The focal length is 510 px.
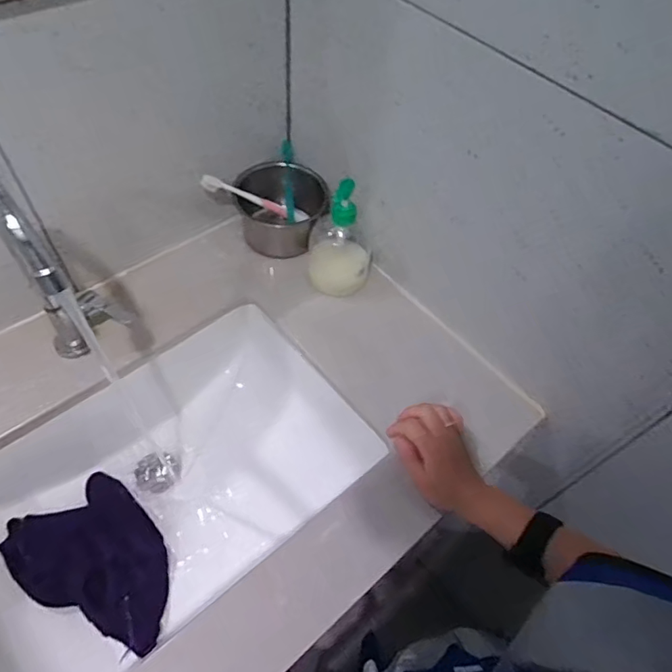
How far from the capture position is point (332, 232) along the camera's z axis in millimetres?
700

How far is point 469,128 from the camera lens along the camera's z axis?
1.722ft

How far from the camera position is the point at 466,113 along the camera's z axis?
1.698 ft

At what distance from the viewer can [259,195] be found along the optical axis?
2.554ft

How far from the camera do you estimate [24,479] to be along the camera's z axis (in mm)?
693

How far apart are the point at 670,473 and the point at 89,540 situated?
690 mm

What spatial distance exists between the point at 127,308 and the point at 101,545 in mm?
310

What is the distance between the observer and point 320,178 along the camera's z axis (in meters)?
0.769

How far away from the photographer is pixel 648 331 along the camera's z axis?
0.488 meters

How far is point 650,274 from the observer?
0.460 meters

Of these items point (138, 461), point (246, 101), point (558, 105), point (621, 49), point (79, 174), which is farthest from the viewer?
point (138, 461)

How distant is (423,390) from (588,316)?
0.233 m

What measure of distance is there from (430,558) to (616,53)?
126.7 centimetres

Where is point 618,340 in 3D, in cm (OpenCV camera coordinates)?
(28.4, 0.4, 51.7)

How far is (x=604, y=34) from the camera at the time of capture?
0.386 meters

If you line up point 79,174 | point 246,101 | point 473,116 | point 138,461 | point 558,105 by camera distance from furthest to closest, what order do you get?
point 138,461
point 246,101
point 79,174
point 473,116
point 558,105

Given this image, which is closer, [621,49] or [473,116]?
[621,49]

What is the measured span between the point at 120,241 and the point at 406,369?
424 millimetres

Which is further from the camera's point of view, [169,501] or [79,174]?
[169,501]

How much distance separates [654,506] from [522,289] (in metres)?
0.281

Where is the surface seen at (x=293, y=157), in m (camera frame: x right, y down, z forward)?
(-0.065, -0.272, 0.782)

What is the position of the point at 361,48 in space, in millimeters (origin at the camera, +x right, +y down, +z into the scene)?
(29, -324, 578)
